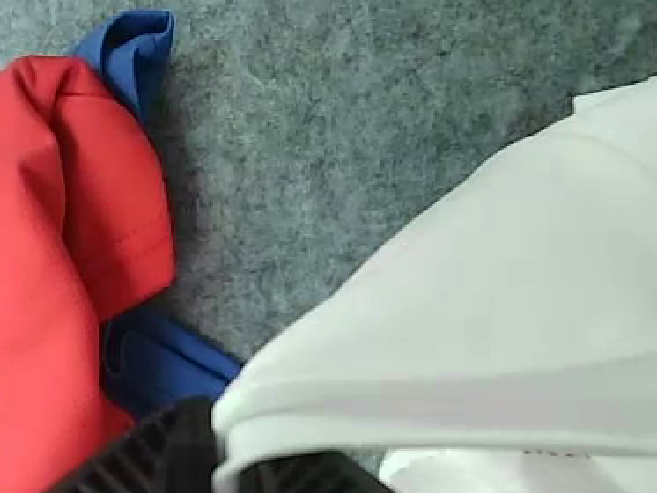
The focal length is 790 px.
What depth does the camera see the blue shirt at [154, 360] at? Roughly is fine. Approximately 230 mm
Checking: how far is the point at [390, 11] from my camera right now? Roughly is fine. Approximately 227 mm
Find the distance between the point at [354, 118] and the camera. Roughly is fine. Approximately 227 mm
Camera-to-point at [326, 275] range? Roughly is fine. Approximately 229 mm
